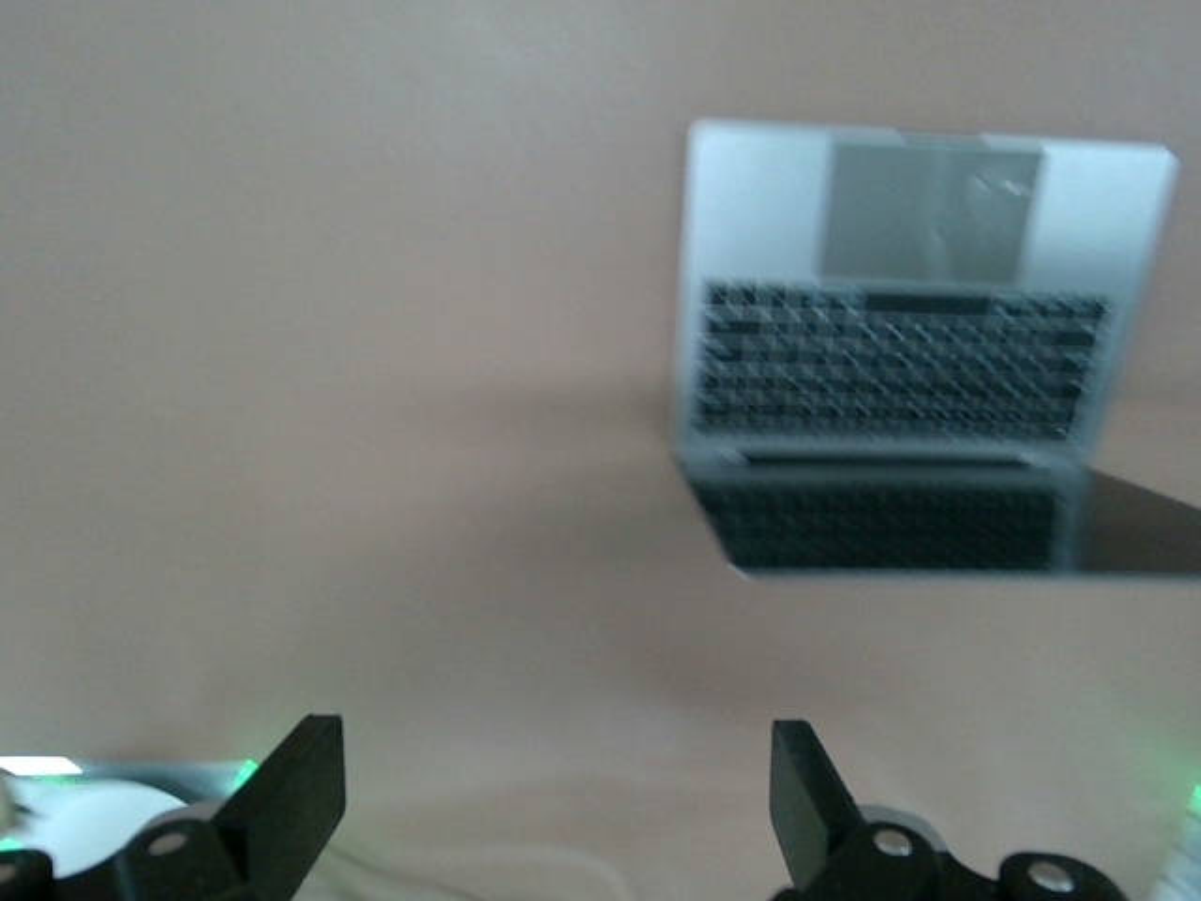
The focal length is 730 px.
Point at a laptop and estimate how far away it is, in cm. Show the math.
Location: (920, 348)
Endpoints: (677, 343), (1117, 367)
Apparent span = √((1117 - 677)² + (367 - 343)²) = 441 px
Real span ≈ 30.4 cm
Depth = focal length × real span / apparent span = 730 × 30.4 / 441 = 50.3 cm
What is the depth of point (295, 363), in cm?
46.9
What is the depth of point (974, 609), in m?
0.557
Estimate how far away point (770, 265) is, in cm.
45.8
